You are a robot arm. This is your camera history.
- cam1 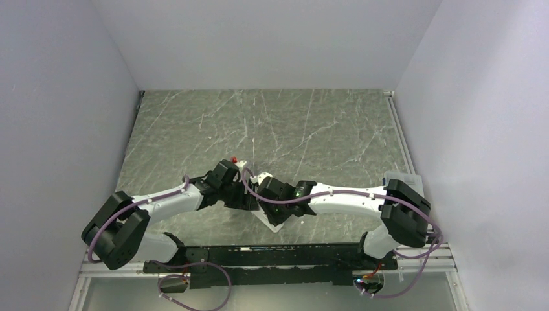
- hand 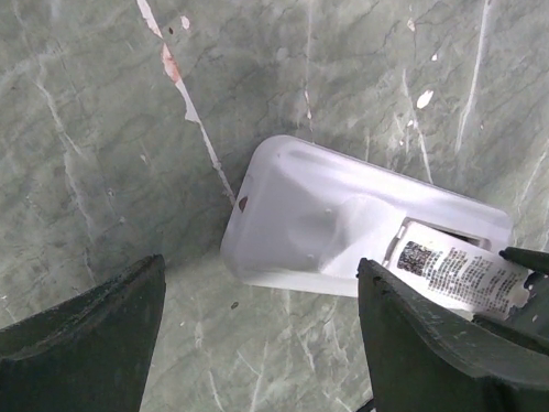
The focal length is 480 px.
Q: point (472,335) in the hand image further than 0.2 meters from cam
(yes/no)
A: no
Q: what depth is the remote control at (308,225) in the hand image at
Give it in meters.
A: 0.148 meters
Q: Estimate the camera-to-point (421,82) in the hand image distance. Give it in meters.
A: 0.177 meters
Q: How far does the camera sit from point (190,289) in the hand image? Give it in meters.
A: 0.162 meters
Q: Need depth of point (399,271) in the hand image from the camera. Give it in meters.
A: 0.170 meters
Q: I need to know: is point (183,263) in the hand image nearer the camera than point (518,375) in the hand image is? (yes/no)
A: no
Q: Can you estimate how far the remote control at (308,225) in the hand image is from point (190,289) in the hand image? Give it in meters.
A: 0.047 meters
